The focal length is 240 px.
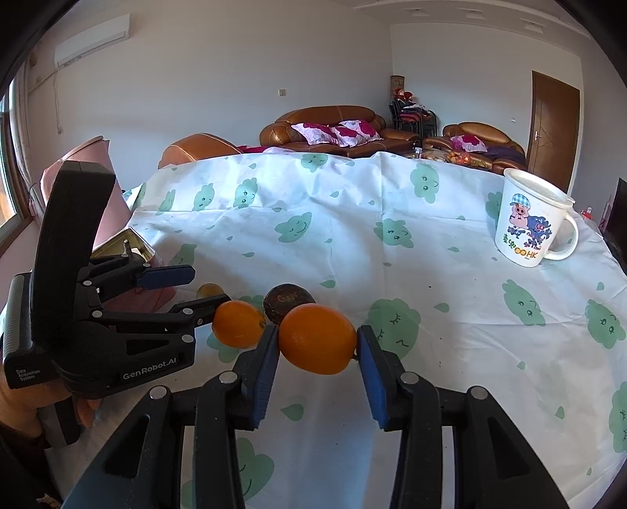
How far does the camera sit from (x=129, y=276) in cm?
14.9

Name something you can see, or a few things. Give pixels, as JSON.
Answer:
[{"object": "white cartoon mug", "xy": [527, 219]}]

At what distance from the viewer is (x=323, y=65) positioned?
7.922ft

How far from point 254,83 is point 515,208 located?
9.553 feet

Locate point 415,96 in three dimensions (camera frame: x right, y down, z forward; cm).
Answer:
(179.2, -312.7, 322.9)

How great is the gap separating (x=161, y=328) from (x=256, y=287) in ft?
0.358

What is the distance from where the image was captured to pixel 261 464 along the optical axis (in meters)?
0.101

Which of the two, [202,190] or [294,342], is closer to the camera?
[294,342]

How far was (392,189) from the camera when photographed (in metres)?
0.320

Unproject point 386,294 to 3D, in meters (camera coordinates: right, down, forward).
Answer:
(0.056, 0.020, 0.187)

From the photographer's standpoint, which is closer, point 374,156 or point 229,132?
point 374,156

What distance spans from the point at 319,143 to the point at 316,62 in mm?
1524

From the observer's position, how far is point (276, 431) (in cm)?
11.8

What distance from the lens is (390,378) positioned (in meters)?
0.077

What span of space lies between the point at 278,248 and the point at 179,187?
307mm

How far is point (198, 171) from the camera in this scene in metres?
0.414

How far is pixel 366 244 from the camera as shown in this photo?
24.5cm

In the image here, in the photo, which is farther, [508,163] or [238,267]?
[508,163]
